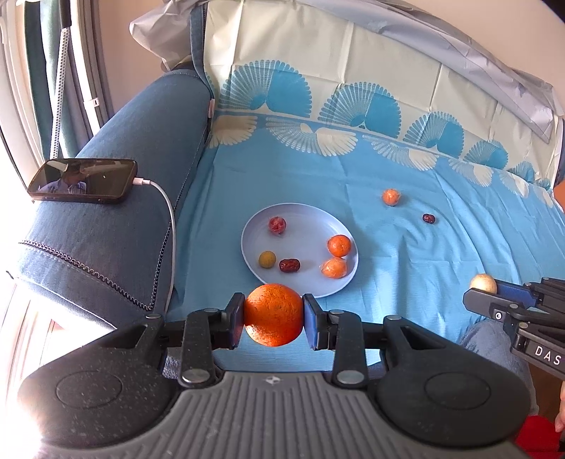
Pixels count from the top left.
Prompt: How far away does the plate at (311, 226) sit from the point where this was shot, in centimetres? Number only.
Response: 47.1

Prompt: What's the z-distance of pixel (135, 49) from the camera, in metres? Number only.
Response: 0.664

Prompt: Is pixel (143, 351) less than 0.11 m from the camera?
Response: Yes.

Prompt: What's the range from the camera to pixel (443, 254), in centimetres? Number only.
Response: 47.3

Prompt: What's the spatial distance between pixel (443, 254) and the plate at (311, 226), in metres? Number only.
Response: 0.296

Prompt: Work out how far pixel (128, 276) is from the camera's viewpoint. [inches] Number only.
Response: 10.2

